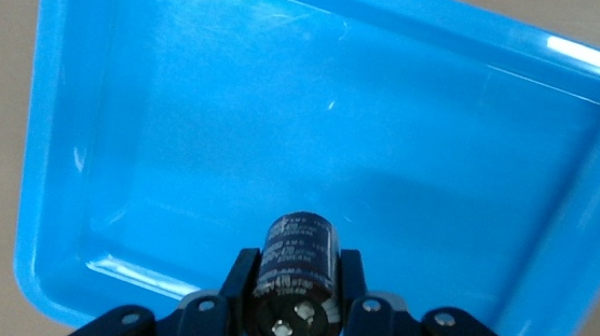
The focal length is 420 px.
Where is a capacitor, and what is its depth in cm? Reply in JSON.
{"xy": [295, 283], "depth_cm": 12.5}
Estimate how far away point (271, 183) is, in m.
0.260
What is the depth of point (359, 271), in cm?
14.3
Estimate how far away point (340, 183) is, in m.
0.256
